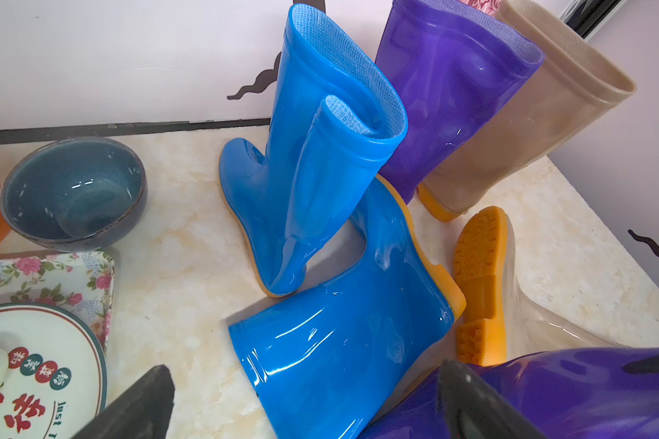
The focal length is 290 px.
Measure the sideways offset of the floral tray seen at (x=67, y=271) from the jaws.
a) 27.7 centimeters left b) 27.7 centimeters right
a)
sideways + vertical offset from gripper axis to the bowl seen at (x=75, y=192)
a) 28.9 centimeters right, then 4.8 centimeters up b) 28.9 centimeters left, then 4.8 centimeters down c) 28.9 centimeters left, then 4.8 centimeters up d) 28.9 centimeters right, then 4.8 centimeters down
b)
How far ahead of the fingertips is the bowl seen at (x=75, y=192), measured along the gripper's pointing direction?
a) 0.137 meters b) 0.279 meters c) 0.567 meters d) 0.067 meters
b)
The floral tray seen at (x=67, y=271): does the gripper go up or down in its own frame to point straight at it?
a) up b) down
b)
